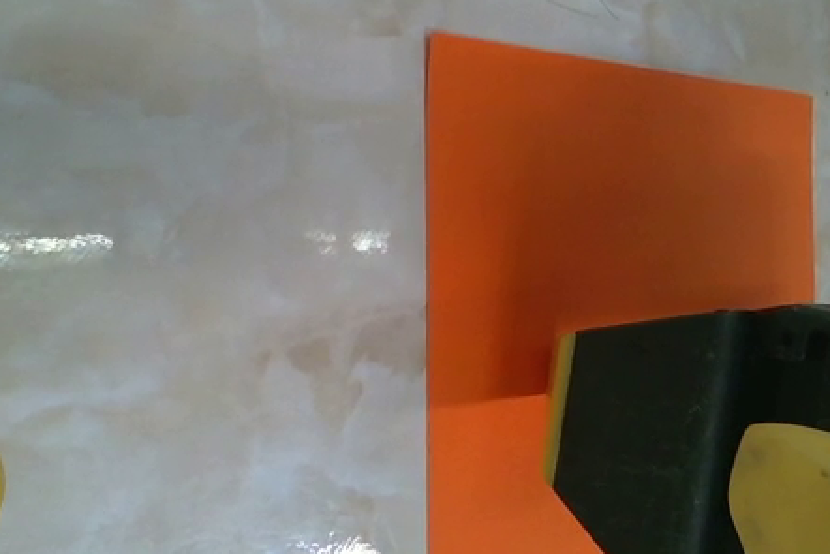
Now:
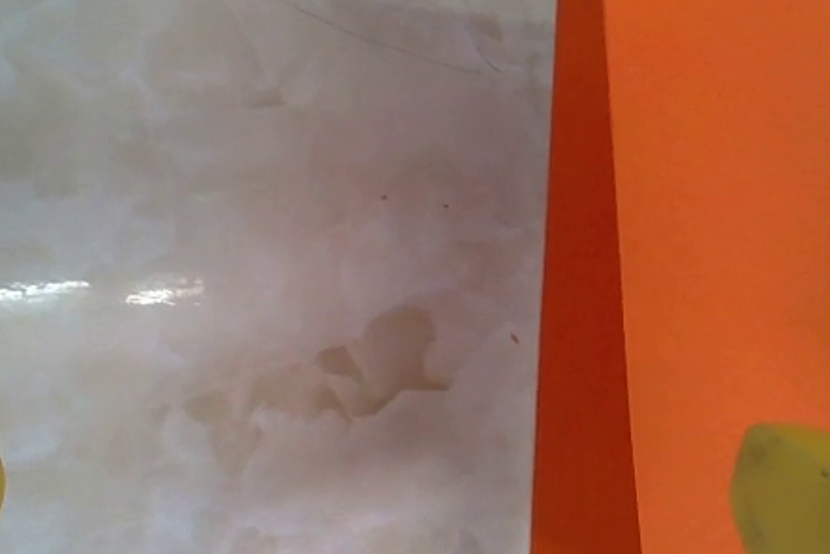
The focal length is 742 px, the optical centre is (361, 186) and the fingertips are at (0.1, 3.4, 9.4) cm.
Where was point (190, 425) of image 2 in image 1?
[292, 374]
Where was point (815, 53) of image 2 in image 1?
out of view
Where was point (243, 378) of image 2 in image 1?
[348, 327]
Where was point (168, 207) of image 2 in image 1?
[279, 135]
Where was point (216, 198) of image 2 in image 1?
[329, 129]
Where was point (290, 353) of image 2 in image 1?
[396, 304]
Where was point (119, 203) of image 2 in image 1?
[229, 128]
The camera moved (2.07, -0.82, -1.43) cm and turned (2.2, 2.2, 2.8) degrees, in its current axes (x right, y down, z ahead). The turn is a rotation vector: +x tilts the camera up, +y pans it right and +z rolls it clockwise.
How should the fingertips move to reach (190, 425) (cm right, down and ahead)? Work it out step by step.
In image 1: (292, 374)
Lens distortion: small
With the camera's turn undone = (292, 374) rotated by (-2.2, -2.2, -2.8) degrees = (272, 409)
Disparity in x = 272 − 190 = 82 px
Pixels from centre = 272 − 361 = -89 px
Depth = (focal length × move right − pixels from centre × move ahead) / disparity = (742 × 2.07 − (-89) × (-1.43)) / 82 = (1535.94 − 127.27) / 82 = 1408.67 / 82 = 17.2 cm
Right of the camera = (x − centre x) × depth / focal length = (190 − 361) × 17.2 / 742 = -4.0 cm
Down from the camera = (y − centre y) × depth / focal length = (425 − 186) × 17.2 / 742 = 5.5 cm
Offset = (right, down, depth) − fingertips = (-4.0, 5.5, 17.2) − (0.1, 3.4, 9.4) = (-4.1, 2.1, 7.8) cm
Between the fingers? no
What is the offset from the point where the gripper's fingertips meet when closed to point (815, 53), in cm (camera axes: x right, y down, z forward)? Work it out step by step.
In image 1: out of view, so can't triangulate
Depth ≈ 13.7 cm
Right of the camera = (x − centre x) × depth / focal length = (815 − 361) × 13.7 / 742 = 8.4 cm
Down from the camera = (y − centre y) × depth / focal length = (53 − 186) × 13.7 / 742 = -2.5 cm
Offset = (right, down, depth) − fingertips = (8.4, -2.5, 13.7) − (0.1, 3.4, 9.4) = (8.3, -5.9, 4.3) cm
Between the fingers? no
